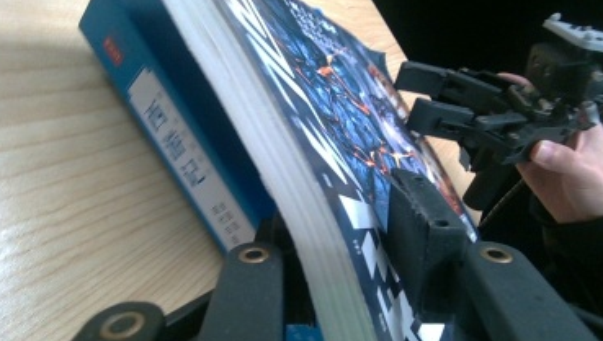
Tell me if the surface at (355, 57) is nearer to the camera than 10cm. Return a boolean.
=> false
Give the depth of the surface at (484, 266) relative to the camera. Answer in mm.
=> 65
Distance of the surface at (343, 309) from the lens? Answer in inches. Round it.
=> 3
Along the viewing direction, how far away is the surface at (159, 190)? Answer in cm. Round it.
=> 16
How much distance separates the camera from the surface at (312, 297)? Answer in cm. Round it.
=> 7
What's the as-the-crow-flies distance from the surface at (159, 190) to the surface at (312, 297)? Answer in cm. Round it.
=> 11
